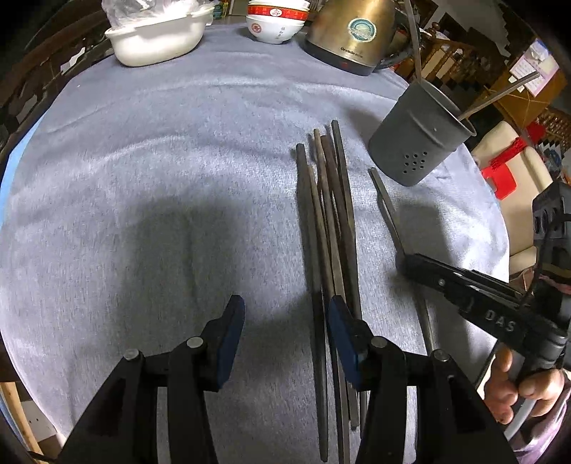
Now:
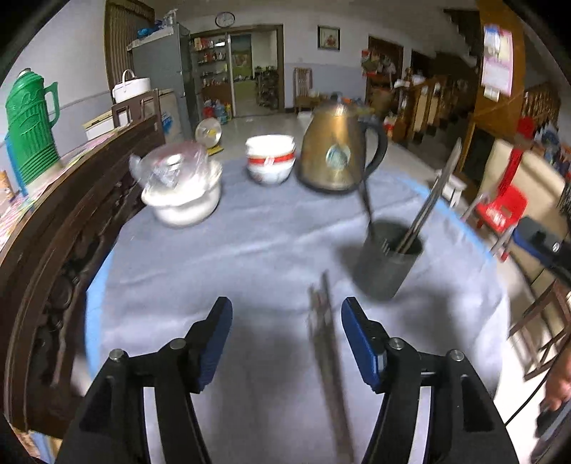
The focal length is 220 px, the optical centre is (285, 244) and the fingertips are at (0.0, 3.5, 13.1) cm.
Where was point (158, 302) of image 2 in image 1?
[81, 142]
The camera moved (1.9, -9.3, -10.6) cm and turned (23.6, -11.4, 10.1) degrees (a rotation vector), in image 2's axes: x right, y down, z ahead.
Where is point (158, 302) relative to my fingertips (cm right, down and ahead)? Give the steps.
Match in image 1: (81, 142)
Lens distortion: too large to triangulate
Depth ≈ 29.8 cm
Right of the camera ≈ -20.1 cm
Down from the camera ≈ 9.1 cm
From the fingertips = (right, down, depth) − fingertips = (-20.1, 9.1, 29.8) − (0.0, 3.5, 13.1) = (-20.1, 5.6, 16.7) cm
Between the fingers? no
